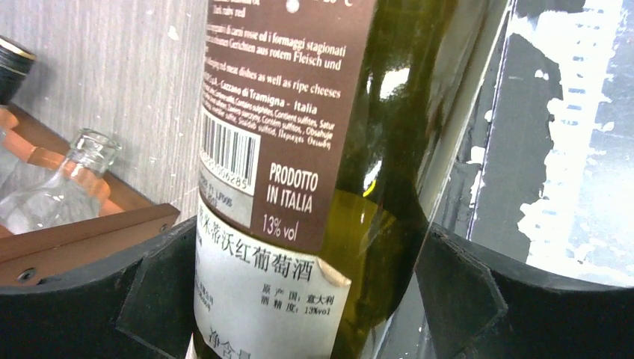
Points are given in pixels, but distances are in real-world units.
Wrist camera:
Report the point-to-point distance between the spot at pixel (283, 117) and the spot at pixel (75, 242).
roughly 6.8 inches
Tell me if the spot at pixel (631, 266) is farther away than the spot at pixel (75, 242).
yes
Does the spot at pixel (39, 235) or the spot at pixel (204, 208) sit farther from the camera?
the spot at pixel (39, 235)
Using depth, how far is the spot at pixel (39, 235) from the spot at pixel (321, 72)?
roughly 6.9 inches
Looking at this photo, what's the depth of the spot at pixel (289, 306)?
roughly 3.2 inches
